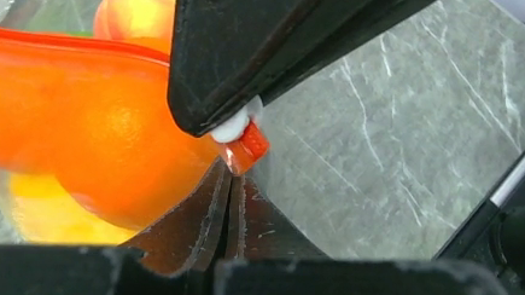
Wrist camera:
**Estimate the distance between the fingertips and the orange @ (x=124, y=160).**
~34 mm

